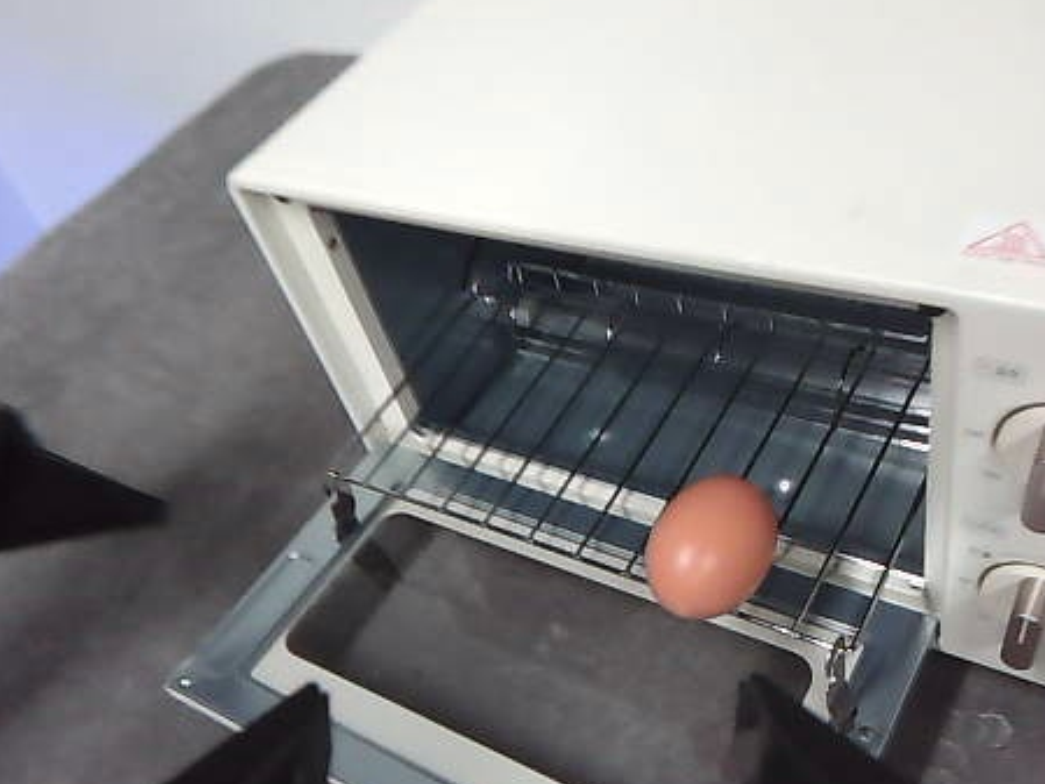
With 12 o'clock as straight ahead, which is closer to the direction of the egg at (711,545) for a viewer at the camera looking where it looks: 3 o'clock or 9 o'clock?
3 o'clock.
The egg at (711,545) should sit in the middle of the final image. Adding canvas is not allowed, only trimming: which side, left or right?
Left.
